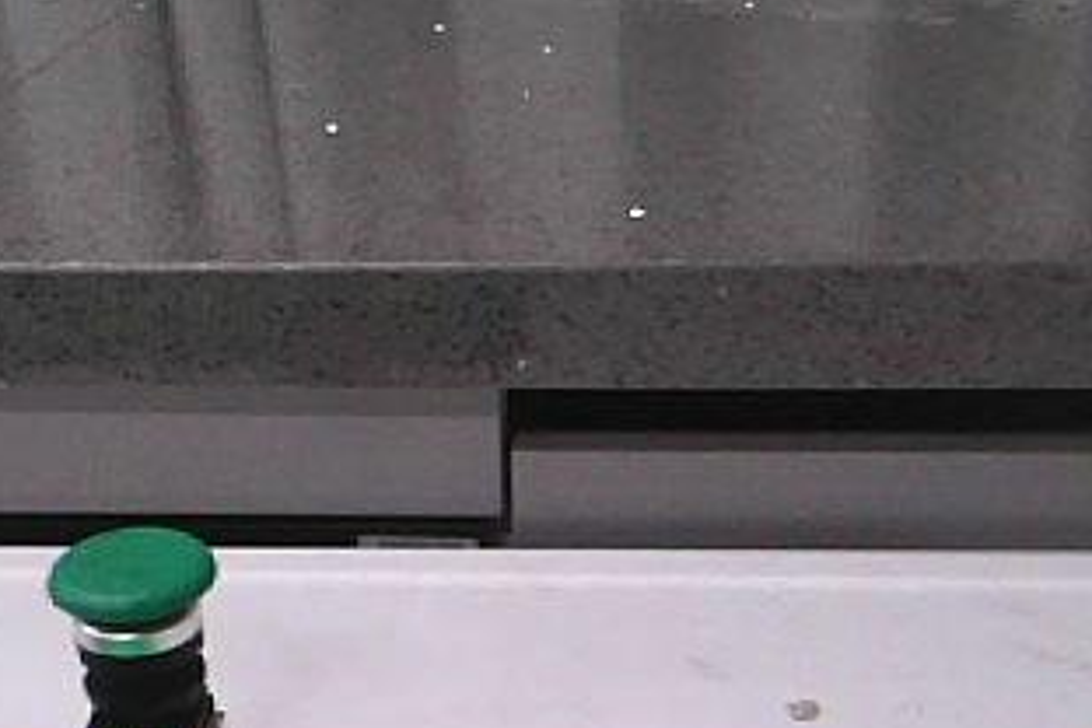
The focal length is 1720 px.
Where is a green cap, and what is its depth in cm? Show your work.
Position in the image: (138, 575)
Edge pixels: (50, 575), (215, 575)
Size in pixels = 215 - 50 = 165 px
Actual size ≈ 3.7 cm
Distance from the camera = focal length × actual size / size in pixels = 1720 × 3.7 / 165 = 38.6 cm
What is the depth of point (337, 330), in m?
0.52
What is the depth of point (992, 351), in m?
0.50
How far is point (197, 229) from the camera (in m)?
0.55
